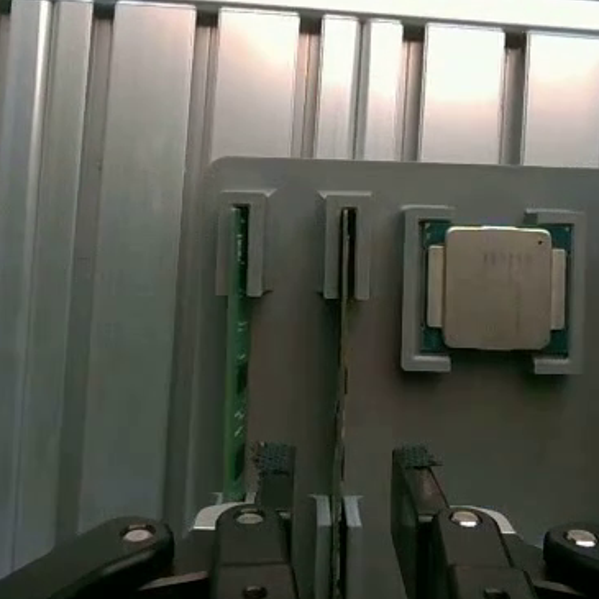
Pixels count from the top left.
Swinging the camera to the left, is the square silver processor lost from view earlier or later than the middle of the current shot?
earlier
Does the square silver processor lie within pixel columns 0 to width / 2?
no
